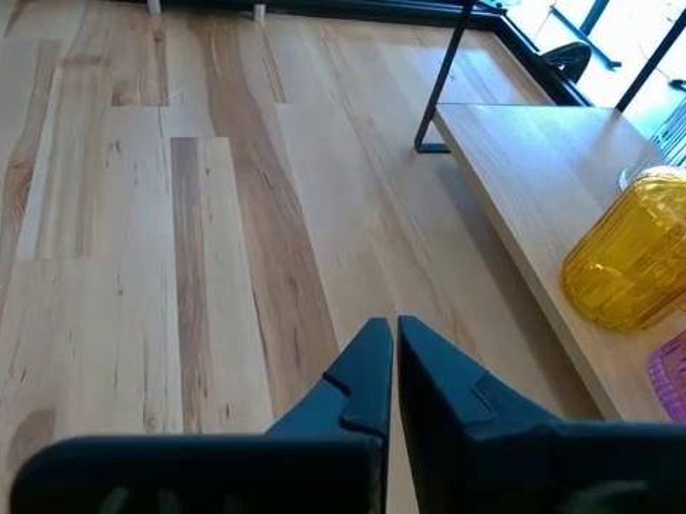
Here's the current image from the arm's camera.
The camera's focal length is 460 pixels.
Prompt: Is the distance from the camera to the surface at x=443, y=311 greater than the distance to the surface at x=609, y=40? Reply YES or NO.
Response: NO

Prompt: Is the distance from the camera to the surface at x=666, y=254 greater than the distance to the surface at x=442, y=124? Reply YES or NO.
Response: NO

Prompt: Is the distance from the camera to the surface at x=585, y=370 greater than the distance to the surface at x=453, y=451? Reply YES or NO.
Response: YES

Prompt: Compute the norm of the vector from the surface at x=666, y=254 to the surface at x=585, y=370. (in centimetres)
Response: 7.3cm

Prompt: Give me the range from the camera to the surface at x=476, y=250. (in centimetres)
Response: 34.5cm

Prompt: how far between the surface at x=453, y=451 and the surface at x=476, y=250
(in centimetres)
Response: 29.7cm

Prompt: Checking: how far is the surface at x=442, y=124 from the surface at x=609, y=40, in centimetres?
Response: 319.8cm

